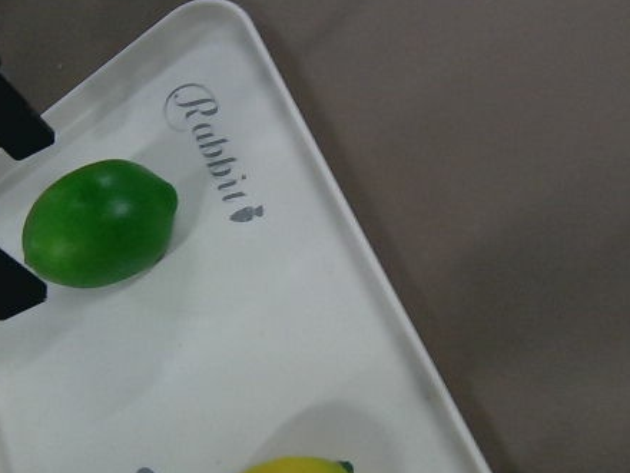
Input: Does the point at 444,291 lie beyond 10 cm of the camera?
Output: yes
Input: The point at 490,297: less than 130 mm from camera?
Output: no
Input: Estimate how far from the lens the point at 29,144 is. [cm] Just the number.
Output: 29.3
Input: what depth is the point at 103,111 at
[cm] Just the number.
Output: 35.7
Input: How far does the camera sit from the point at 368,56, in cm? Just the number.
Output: 30.2
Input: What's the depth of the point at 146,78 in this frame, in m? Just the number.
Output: 0.351
